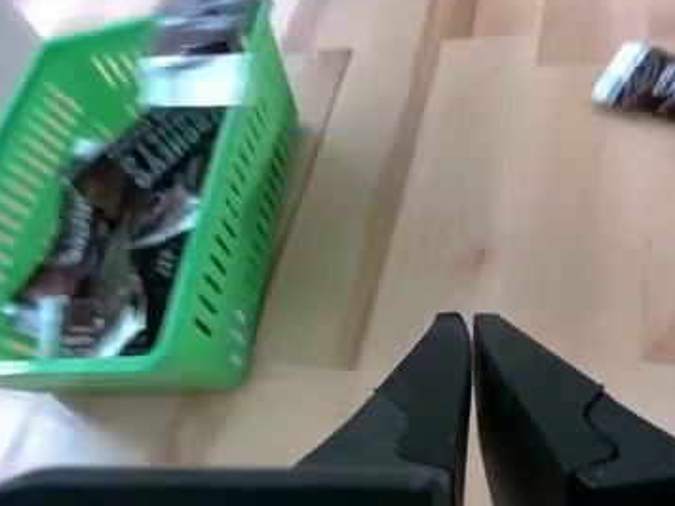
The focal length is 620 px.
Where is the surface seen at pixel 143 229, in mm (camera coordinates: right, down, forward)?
(-68, -9, 228)

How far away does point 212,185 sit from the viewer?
19.2cm

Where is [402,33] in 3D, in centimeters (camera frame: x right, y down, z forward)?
(3.1, -10.3, 28.3)

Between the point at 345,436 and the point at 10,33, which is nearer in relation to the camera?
the point at 345,436

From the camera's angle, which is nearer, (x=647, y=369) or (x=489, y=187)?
(x=647, y=369)

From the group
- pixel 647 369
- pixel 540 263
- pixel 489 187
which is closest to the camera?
pixel 647 369

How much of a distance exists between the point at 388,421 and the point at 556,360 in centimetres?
2.8

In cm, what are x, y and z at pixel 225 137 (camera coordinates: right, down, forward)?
(-3.5, -3.7, 20.1)

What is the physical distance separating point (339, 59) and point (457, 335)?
0.222m

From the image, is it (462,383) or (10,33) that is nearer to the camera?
(462,383)

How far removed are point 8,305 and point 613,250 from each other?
0.217 m

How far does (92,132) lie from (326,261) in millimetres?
132

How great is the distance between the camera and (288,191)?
25.8 cm

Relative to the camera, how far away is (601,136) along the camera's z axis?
214mm

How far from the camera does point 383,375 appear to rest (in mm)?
201

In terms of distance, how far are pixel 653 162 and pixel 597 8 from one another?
0.282ft

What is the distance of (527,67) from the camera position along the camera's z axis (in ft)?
0.800

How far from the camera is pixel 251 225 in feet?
0.724

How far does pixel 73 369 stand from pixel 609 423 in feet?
0.508

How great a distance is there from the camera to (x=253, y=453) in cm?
20.5

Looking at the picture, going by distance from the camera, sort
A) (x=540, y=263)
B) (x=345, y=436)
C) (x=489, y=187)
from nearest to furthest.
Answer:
(x=345, y=436) → (x=540, y=263) → (x=489, y=187)

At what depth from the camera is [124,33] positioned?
0.863 ft

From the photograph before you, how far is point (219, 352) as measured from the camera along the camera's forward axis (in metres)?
0.197
